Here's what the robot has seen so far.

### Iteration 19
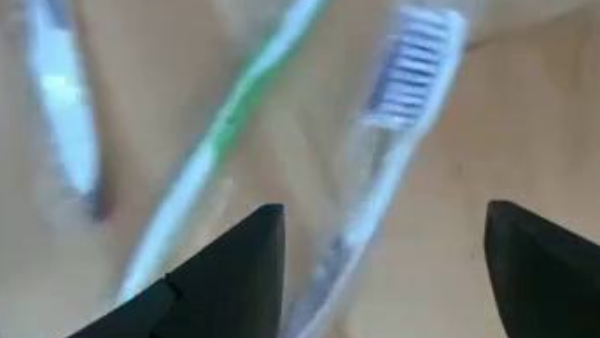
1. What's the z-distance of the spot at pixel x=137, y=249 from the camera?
187mm
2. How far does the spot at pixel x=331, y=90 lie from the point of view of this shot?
148mm

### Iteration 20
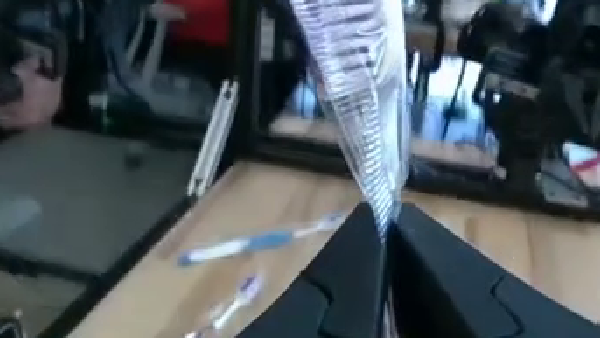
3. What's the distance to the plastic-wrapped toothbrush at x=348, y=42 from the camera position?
101mm

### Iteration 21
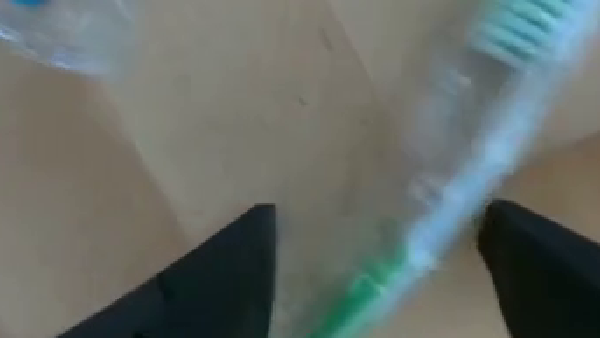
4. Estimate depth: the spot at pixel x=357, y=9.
97mm
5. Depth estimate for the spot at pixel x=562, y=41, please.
92mm
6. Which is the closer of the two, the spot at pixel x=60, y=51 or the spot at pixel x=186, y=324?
The spot at pixel x=186, y=324
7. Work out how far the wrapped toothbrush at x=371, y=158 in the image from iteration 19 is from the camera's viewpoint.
150mm

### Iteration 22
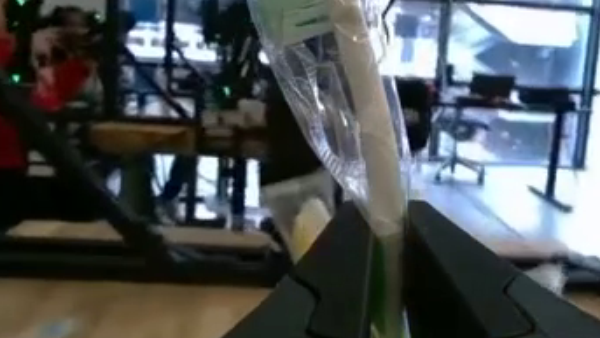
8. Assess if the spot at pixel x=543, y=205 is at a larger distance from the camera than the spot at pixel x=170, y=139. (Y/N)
Y
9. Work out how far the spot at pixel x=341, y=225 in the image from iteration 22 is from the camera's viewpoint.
95mm
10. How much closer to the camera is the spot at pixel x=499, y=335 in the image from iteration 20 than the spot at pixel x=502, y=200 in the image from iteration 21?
42mm
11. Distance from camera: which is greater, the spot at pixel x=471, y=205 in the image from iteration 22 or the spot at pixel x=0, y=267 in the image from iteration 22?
The spot at pixel x=471, y=205 in the image from iteration 22
